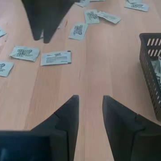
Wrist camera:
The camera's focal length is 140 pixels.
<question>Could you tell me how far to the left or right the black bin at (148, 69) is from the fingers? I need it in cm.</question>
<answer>Right 10.5 cm.</answer>
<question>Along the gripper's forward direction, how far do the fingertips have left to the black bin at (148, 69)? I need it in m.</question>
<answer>~0.131 m.</answer>
